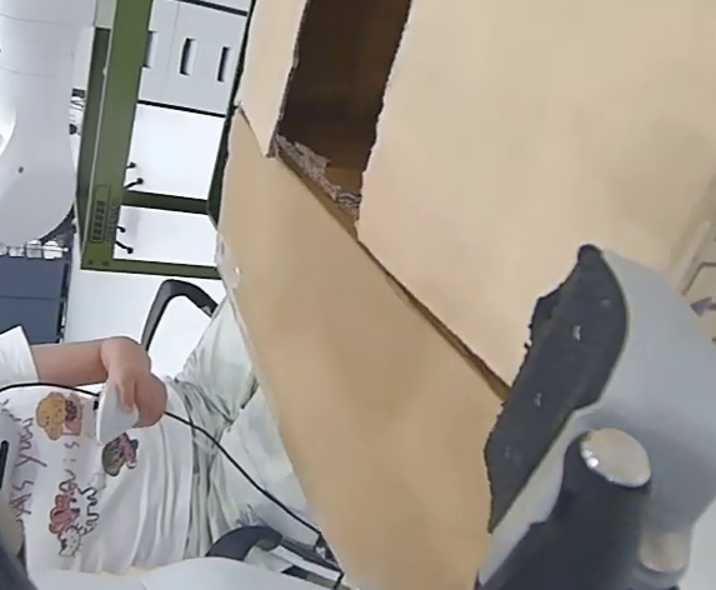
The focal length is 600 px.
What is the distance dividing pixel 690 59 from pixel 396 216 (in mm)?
107

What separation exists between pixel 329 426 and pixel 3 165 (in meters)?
0.374

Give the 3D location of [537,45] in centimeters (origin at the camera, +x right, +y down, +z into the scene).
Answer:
(4.7, -6.6, 15.9)

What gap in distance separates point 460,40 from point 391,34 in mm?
232

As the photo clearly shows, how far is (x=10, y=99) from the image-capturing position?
0.428 meters

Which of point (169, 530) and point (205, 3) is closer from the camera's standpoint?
point (169, 530)

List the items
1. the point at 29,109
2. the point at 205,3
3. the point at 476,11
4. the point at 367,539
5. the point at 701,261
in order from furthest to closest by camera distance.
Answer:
1. the point at 205,3
2. the point at 29,109
3. the point at 367,539
4. the point at 476,11
5. the point at 701,261

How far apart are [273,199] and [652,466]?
0.266m

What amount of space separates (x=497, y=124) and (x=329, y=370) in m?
0.134

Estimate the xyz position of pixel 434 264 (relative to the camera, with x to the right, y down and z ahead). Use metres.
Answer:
(0.023, -0.010, 0.200)

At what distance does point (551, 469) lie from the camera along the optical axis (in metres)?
0.082

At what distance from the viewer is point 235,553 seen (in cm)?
78.4

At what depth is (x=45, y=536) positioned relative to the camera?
0.743m

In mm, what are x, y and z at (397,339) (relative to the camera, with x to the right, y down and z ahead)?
(12, 16, 218)

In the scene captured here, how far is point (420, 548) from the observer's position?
0.681 ft

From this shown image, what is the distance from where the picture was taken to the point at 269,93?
0.326 metres

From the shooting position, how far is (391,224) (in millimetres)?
219

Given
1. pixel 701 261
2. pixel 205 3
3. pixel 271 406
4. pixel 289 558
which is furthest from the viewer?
pixel 205 3

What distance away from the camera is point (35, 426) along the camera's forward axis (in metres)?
0.794

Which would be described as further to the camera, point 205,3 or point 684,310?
point 205,3

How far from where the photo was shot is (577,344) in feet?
0.307

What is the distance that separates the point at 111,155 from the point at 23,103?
0.488 m

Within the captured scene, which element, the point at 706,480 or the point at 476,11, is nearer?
the point at 706,480
